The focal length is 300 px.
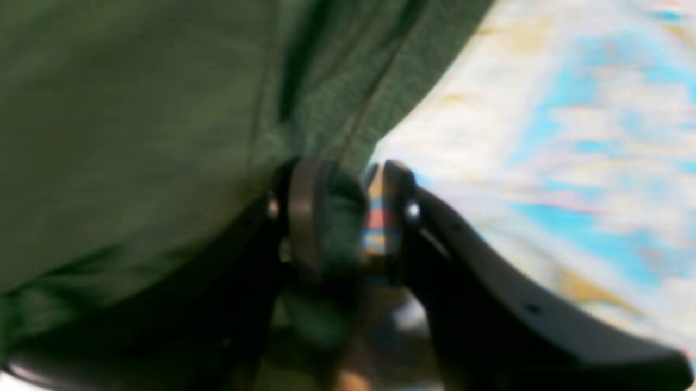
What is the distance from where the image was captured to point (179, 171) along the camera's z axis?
115 millimetres

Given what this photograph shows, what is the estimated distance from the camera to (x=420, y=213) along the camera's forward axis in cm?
8.4

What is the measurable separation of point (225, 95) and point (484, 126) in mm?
101

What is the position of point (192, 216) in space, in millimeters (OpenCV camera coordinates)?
(-59, 8, 113)

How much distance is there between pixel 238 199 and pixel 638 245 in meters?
0.149

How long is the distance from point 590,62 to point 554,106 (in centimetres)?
2.0

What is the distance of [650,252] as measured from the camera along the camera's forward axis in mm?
108

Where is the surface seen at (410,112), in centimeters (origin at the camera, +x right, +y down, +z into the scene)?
(2.3, -3.0, 10.8)

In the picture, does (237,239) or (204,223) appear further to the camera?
(204,223)

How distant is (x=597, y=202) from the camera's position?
0.110m

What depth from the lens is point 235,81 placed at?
4.58 inches

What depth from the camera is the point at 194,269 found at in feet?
0.216

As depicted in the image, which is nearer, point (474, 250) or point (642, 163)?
point (474, 250)

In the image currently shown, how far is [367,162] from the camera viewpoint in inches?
4.19

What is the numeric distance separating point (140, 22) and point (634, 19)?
187 millimetres

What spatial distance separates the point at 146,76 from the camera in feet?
0.390

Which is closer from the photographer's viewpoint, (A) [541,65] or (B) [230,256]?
(B) [230,256]

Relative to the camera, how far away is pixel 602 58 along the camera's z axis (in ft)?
0.354

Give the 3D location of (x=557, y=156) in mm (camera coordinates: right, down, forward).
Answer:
(78, -15, 111)

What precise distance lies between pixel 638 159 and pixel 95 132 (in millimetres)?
207

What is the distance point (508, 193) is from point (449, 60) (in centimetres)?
5.4
